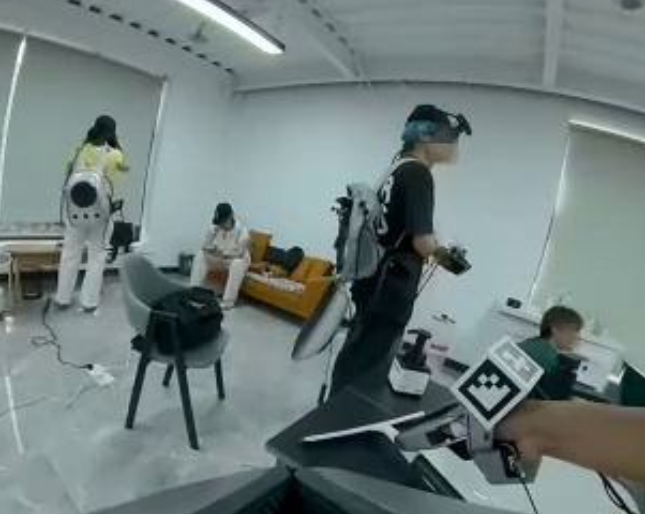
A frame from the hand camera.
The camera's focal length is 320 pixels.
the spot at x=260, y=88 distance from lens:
4.43 m
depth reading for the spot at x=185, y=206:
4.46 m
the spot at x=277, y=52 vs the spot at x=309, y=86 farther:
the spot at x=309, y=86
